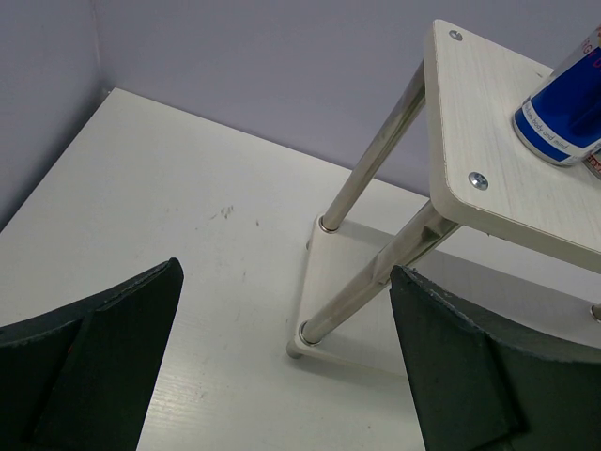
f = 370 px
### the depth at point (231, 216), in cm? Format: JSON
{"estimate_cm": 54.9}

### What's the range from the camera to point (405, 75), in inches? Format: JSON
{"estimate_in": 20.6}

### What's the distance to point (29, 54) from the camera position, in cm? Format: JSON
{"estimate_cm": 41.3}

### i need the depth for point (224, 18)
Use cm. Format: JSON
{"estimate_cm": 49.4}

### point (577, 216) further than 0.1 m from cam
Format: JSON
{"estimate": true}

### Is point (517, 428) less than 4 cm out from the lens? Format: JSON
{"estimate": false}

